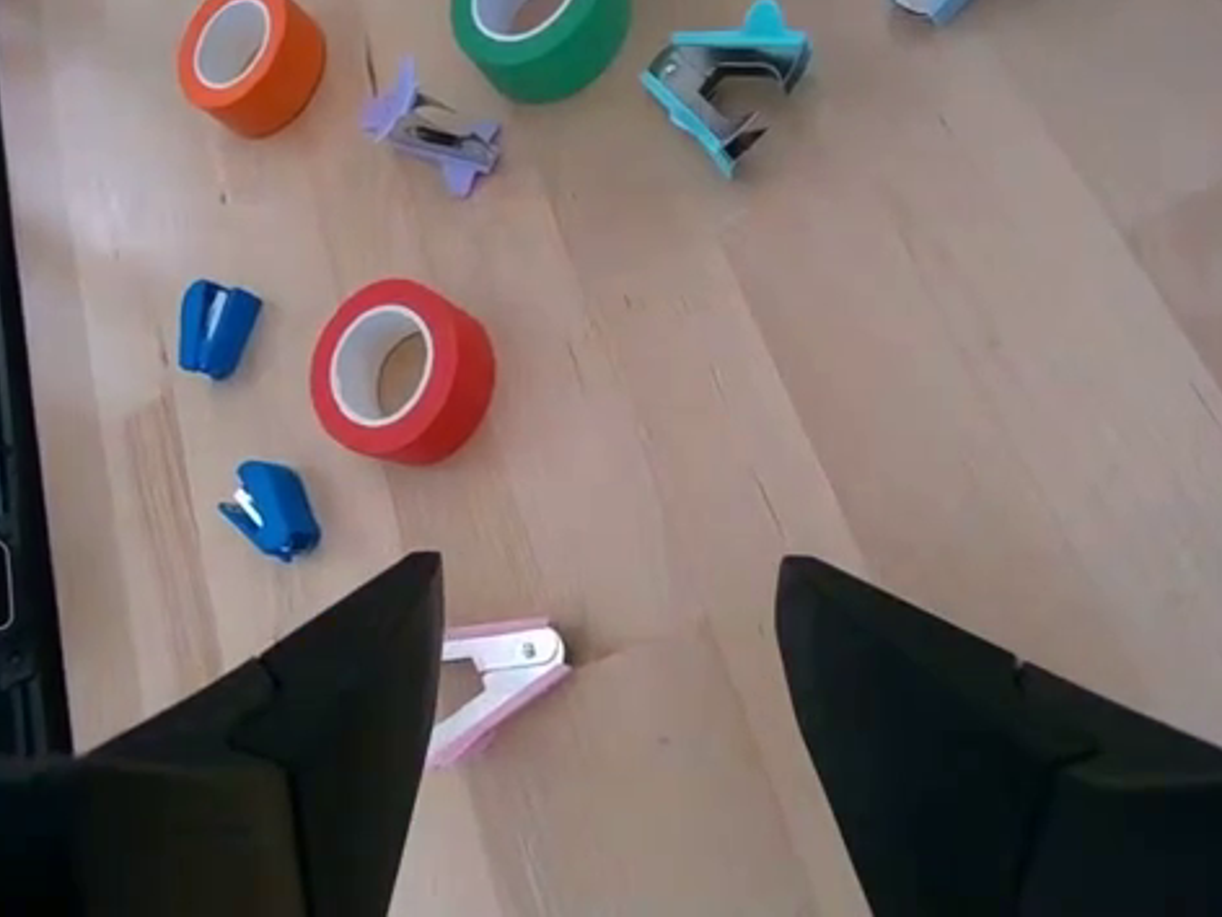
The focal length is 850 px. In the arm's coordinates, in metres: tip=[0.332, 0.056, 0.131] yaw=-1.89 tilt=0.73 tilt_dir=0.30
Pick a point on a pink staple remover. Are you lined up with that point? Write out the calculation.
Pink staple remover: pixel (519, 648)
Where the gripper would land if it went straight down: (821, 611)
Error right in the image ≈ -0.087 m
Error up in the image ≈ -0.011 m
Image right, in the arm's axes = (cos(yaw), sin(yaw)) = (cos(-1.89), sin(-1.89)) = (-0.314, -0.949)
Image up, in the arm's axes = (-sin(yaw), cos(yaw)) = (0.949, -0.314)
Move = error right × image right + error up × image up = -0.087 × (-0.314, -0.949) + (-0.011) × (0.949, -0.314) = (0.017, 0.086) m
Target = tip + move = (0.332, 0.056) + (0.017, 0.086) = (0.349, 0.142) m
Distance to move = √(0.017² + 0.086²) = 0.088 m
Lined up (within 0.02 m)? 0.088 ≥ 0.02, so no
